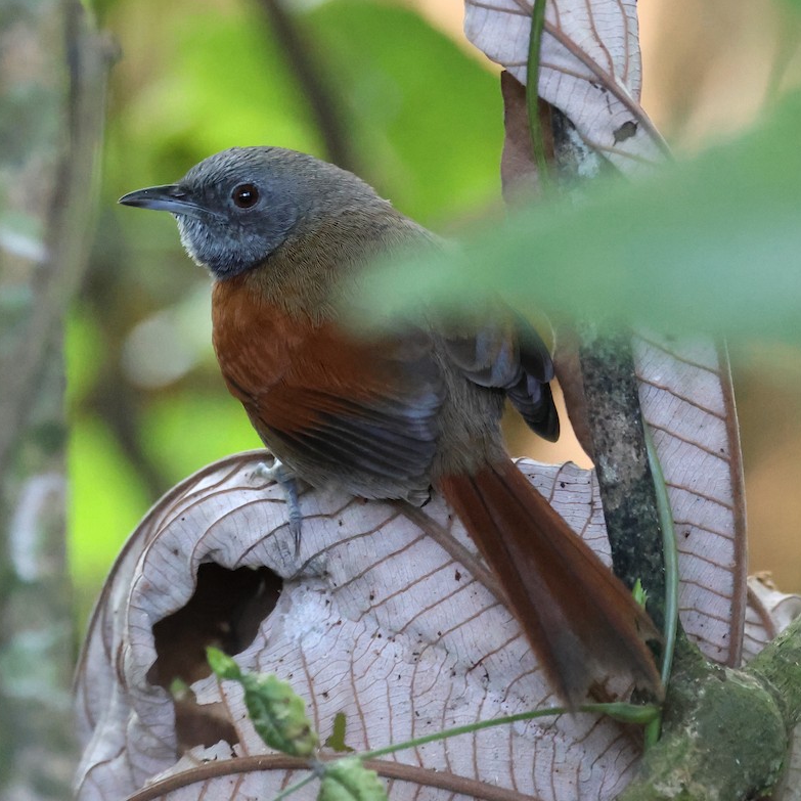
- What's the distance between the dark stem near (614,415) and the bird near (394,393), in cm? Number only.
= 7.9
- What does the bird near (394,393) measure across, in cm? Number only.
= 4.9
